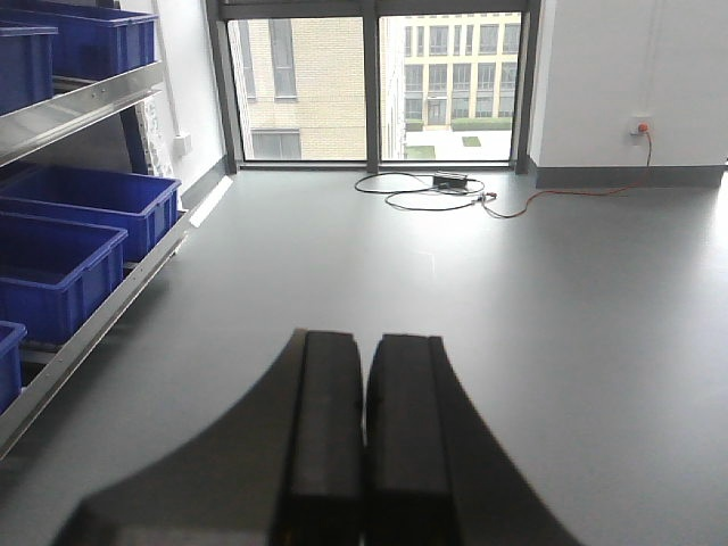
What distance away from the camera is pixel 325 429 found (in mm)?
91

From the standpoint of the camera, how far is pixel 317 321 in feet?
6.090

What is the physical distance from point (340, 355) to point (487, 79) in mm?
4229

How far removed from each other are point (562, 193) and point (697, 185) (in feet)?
2.212

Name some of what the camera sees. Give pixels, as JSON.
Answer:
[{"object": "steel rack", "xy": [97, 102]}]

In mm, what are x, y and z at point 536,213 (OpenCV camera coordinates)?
(850, -158, 2585)

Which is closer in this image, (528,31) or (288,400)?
(288,400)

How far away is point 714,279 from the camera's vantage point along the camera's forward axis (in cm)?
201.1

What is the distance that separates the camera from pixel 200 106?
114.01 inches

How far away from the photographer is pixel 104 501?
0.069 meters

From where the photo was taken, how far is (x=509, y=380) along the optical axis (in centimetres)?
156.5

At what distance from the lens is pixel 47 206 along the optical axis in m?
1.814

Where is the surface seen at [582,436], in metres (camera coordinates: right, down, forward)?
(0.564, 0.459, 1.377)

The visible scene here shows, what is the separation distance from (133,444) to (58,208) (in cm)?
83.9

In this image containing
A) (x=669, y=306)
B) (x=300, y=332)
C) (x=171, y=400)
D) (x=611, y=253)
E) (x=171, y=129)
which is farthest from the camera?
(x=171, y=129)

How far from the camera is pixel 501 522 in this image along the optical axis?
7.2 centimetres

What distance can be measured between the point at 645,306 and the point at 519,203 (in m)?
0.943

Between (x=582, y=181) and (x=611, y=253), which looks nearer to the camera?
(x=611, y=253)
